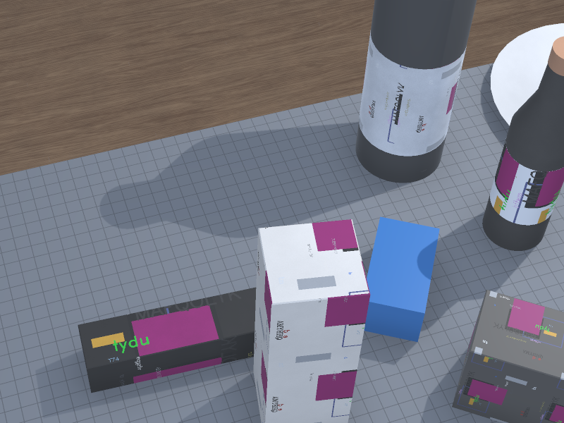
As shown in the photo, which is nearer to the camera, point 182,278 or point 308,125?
point 182,278

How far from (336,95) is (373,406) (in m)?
1.477

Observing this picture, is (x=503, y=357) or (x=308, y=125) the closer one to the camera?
(x=503, y=357)

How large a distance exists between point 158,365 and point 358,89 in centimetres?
151.6

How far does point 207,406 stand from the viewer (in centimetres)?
92.1

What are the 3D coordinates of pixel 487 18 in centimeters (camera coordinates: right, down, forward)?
(47.5, -44.5, 252.0)

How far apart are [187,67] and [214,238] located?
139.8 centimetres

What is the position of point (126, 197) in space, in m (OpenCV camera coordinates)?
(-0.151, -0.014, 1.061)

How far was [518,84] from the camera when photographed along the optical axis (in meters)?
1.166

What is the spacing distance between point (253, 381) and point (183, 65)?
5.021 ft

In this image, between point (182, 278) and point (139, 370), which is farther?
point (182, 278)

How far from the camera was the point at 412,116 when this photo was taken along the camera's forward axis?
1012mm

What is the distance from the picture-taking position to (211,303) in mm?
938

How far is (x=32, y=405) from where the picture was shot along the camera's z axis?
0.915 metres

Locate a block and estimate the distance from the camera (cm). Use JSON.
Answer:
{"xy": [400, 278], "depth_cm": 95.5}

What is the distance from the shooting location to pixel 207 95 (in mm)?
2329

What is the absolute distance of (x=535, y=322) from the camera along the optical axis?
878 millimetres

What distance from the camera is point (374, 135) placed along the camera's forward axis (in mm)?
1051
